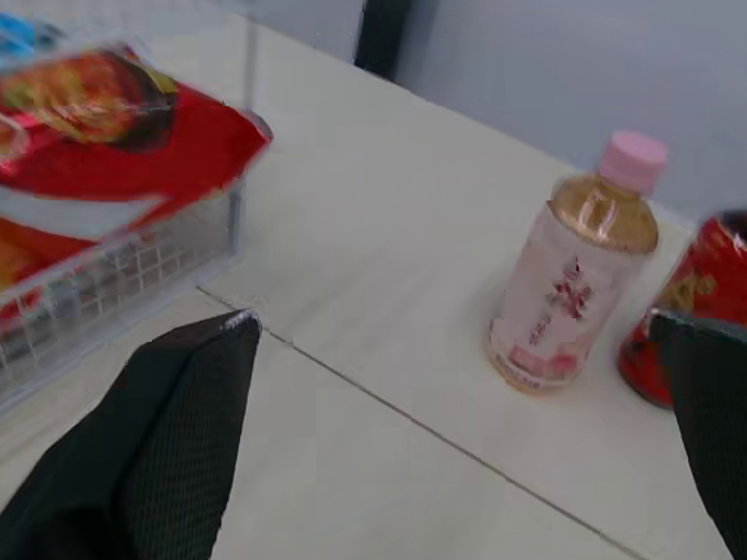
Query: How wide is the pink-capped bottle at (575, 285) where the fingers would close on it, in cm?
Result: 5.8 cm
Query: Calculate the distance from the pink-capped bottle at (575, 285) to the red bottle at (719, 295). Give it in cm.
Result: 8.5 cm
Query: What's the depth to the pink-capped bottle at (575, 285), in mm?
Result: 294 mm
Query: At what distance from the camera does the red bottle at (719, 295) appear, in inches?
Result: 12.2 in
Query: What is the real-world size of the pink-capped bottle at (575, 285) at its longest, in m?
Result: 0.161 m
